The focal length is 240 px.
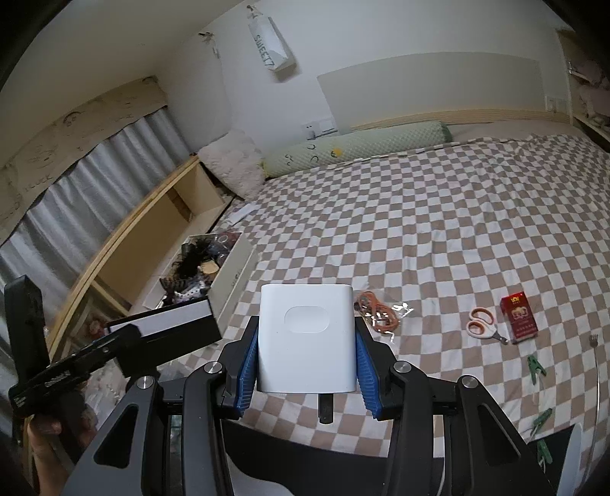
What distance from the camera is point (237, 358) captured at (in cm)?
8.2

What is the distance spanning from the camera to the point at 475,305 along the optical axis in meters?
0.35

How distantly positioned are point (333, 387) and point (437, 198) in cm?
64.7

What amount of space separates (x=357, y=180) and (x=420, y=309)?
0.56 meters

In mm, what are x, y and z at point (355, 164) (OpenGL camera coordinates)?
(198, 397, -888)

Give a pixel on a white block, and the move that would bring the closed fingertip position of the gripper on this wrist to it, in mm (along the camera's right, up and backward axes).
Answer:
(306, 340), offset (-2, 3, 31)

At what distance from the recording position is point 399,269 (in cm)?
48.0

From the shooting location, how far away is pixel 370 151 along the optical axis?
883mm

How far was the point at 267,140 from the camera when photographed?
3.612ft

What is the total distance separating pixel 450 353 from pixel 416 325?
0.09m

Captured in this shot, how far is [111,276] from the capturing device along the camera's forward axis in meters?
0.72

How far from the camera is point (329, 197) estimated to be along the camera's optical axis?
0.80 m

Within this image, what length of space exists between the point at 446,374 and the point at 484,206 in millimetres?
442

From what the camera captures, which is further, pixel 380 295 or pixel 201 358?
pixel 201 358

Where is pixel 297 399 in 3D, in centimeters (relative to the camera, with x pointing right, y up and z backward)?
(-1.8, -24.6, -37.2)

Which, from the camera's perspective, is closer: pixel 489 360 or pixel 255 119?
pixel 489 360

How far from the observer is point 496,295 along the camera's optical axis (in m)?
0.34

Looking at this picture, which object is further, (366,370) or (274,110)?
(274,110)
